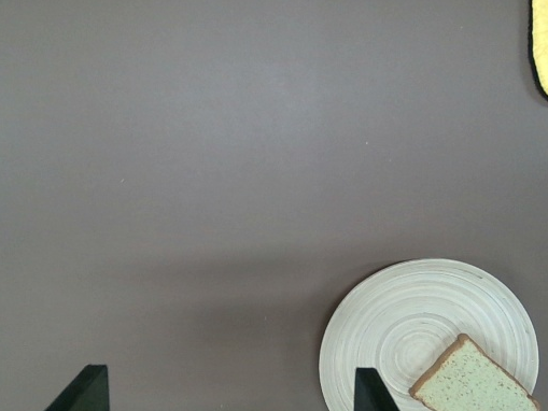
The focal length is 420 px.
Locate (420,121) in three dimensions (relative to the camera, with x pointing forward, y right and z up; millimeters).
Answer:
(568, 196, 113)

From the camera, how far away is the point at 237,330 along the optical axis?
23.36 inches

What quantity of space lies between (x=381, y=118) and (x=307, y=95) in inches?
4.12

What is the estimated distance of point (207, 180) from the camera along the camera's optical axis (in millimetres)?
572

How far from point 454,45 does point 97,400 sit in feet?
1.921

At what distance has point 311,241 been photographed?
583 mm

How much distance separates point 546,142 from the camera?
1.875 feet

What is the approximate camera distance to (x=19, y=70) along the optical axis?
0.554 metres

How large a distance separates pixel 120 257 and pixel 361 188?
0.350m

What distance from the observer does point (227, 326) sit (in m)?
0.593

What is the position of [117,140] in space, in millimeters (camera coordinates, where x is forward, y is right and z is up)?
(565, -214, 89)

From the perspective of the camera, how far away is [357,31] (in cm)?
55.6

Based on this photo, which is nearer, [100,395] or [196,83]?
[100,395]

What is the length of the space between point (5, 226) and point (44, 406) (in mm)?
275

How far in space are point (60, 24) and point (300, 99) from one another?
0.335 m

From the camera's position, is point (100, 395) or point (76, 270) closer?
point (100, 395)

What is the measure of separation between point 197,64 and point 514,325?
55.0cm

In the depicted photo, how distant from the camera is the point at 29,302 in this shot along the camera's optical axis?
585 millimetres

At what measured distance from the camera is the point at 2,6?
0.546 meters

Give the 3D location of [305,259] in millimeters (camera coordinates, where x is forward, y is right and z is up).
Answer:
(586, 43, -76)
